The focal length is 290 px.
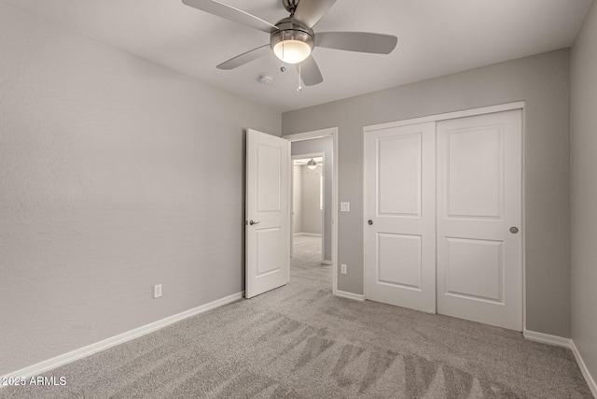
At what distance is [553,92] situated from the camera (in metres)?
2.42

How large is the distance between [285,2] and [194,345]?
2.61 m

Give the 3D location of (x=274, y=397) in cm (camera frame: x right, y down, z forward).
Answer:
(-14, 119, 173)

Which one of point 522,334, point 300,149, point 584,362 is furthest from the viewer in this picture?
point 300,149

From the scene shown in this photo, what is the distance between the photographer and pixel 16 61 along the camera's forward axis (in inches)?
75.0

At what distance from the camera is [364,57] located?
257 centimetres

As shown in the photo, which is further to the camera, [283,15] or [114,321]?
[114,321]

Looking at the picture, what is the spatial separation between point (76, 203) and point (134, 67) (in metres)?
1.26

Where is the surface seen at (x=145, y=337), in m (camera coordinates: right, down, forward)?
(-1.33, 1.19, 2.49)

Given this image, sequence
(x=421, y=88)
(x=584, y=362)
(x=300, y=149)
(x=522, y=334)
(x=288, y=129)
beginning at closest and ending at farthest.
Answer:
(x=584, y=362) → (x=522, y=334) → (x=421, y=88) → (x=288, y=129) → (x=300, y=149)

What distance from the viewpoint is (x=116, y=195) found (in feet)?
7.86

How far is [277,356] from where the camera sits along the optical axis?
7.15 feet

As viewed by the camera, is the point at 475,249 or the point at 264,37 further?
the point at 475,249

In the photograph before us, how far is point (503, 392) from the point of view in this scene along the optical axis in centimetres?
179

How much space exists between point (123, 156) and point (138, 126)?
12.0 inches

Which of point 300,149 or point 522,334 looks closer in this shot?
point 522,334

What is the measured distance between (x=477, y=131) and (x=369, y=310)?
2122 mm

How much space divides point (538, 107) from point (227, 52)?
8.94 ft

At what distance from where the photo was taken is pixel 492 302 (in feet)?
8.97

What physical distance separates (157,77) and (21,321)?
217 cm

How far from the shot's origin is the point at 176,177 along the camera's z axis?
2.84 meters

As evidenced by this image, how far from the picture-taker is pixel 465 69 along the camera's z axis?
2.80m

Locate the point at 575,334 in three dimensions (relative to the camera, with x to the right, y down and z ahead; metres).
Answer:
(2.15, 1.05, 2.24)
